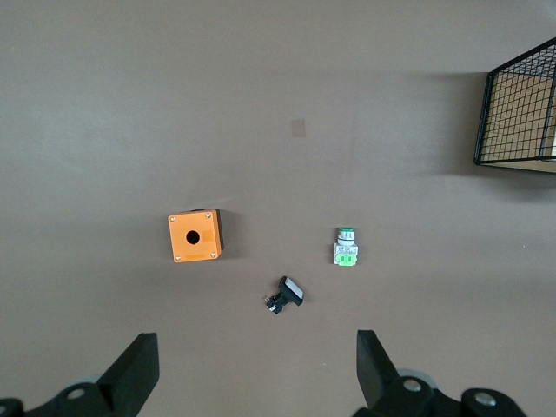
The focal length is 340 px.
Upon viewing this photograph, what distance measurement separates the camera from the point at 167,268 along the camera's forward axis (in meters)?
0.606

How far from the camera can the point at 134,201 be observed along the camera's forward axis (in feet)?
1.942

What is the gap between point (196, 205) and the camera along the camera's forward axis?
59.2 cm

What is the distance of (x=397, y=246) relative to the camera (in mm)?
599

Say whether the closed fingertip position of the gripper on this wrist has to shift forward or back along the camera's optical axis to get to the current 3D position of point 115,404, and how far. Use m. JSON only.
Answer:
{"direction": "back", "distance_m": 0.052}

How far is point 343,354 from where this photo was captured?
623 mm

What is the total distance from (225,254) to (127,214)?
7.40 inches

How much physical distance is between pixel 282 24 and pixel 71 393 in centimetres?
58.9

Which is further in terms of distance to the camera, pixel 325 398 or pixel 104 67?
pixel 325 398

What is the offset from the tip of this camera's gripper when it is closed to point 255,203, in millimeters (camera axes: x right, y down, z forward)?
(-33, -77, 427)

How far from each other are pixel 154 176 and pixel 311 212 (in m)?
0.282

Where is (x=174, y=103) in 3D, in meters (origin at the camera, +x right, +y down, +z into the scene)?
(-0.182, -0.185, 0.572)

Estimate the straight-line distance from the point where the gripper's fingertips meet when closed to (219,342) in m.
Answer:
0.502

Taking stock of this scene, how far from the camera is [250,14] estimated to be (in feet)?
1.821

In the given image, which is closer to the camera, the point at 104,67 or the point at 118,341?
the point at 104,67

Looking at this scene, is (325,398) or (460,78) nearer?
(460,78)

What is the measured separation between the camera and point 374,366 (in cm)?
12.0

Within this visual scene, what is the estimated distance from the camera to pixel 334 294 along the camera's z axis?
2.000ft

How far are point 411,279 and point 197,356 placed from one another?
41.8 centimetres

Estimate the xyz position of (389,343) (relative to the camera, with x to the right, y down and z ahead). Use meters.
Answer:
(0.202, 0.243, 0.620)

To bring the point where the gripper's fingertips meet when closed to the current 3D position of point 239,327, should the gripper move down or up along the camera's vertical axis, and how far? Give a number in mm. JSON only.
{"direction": "down", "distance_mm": 149}

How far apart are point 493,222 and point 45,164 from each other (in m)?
0.797

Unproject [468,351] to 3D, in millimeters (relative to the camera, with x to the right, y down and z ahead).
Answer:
(350, 259, 621)

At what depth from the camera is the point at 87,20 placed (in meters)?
0.557

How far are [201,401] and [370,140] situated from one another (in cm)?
57.6
